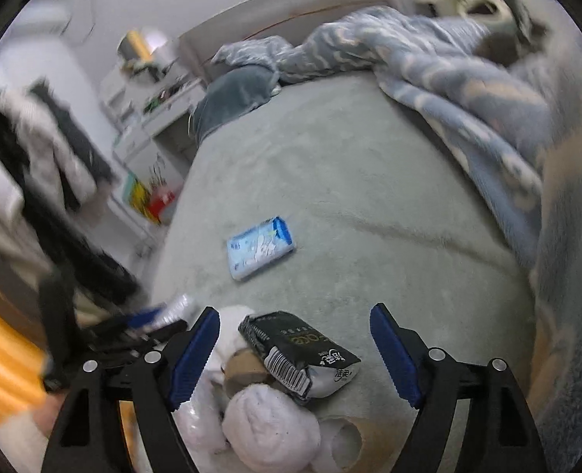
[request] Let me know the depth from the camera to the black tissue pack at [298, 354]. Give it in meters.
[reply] 0.120 m
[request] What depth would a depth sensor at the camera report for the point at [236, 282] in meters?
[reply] 0.251 m
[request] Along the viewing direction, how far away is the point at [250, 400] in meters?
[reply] 0.107 m
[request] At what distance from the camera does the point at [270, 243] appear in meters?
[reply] 0.245 m
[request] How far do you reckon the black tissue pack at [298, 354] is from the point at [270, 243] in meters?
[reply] 0.140 m
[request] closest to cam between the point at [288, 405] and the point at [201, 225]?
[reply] The point at [288, 405]
